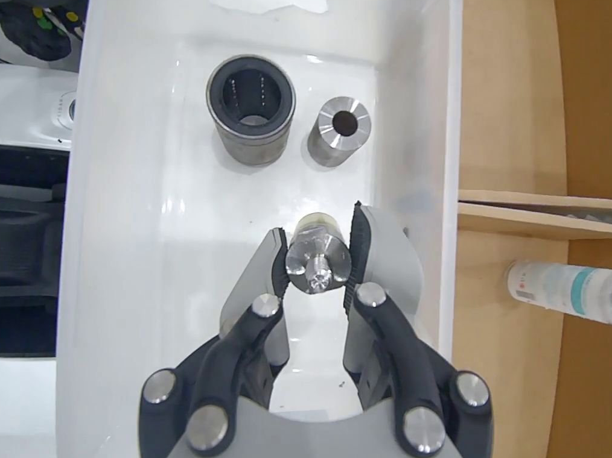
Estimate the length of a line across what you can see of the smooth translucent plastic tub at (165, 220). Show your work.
Real size ≈ 19.4 cm
Opposite edges: (67, 203), (455, 219)
Size in pixels = √((455 − 67)² + (219 − 203)²) = 388 px
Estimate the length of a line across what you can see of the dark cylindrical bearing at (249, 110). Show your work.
Real size ≈ 5.0 cm
Opposite edges: (216, 124), (295, 92)
Size in pixels = √((295 − 216)² + (124 − 92)²) = 85 px
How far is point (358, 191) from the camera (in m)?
0.252
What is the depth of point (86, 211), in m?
0.132
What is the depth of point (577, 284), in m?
0.209
